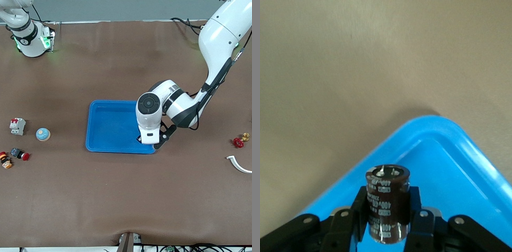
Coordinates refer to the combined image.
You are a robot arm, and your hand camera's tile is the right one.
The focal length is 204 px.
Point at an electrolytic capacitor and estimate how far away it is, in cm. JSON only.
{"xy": [386, 202], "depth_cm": 12.3}
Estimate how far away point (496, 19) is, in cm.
18.8
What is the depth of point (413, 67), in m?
0.201
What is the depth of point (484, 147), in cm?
20.3
